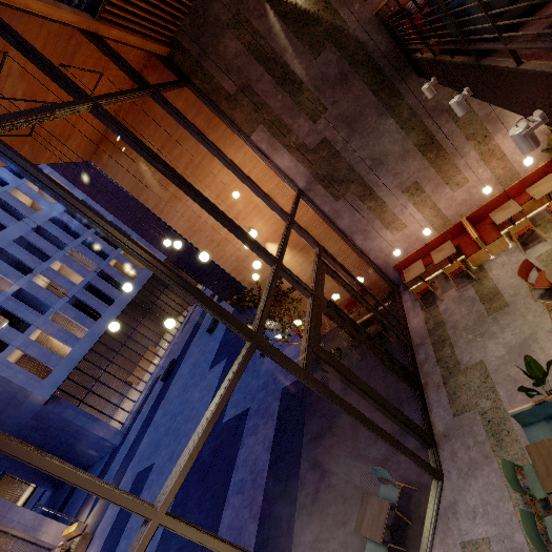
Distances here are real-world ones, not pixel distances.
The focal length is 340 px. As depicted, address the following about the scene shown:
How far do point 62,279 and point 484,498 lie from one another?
106 ft

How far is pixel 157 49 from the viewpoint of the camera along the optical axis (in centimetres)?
799

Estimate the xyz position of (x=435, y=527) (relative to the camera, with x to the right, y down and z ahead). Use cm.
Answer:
(278, 433, 575)

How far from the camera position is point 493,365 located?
6736 millimetres

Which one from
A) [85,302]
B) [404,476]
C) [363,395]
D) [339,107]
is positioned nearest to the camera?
[363,395]

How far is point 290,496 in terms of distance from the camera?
9.40 m

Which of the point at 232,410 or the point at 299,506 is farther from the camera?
the point at 232,410

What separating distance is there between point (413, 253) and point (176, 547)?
12823 mm

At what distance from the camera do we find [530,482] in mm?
4732

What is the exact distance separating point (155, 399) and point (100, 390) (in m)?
10.9

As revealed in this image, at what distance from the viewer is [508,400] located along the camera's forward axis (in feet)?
20.0

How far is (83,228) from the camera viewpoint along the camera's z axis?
33.8 m

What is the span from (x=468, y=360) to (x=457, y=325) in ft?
3.51

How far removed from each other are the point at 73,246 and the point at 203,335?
49.7 ft

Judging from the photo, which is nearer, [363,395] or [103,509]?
[363,395]

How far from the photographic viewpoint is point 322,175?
8490 millimetres

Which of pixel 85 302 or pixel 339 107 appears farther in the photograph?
pixel 85 302

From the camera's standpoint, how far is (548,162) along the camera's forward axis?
809 centimetres

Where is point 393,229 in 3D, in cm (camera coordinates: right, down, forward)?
(357, -141, 991)

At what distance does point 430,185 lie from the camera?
9000mm

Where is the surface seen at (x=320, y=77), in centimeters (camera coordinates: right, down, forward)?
(109, -484, 803)

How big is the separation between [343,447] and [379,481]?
202cm

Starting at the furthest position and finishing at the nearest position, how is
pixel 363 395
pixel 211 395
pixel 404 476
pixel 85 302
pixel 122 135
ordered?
pixel 85 302 → pixel 211 395 → pixel 404 476 → pixel 363 395 → pixel 122 135
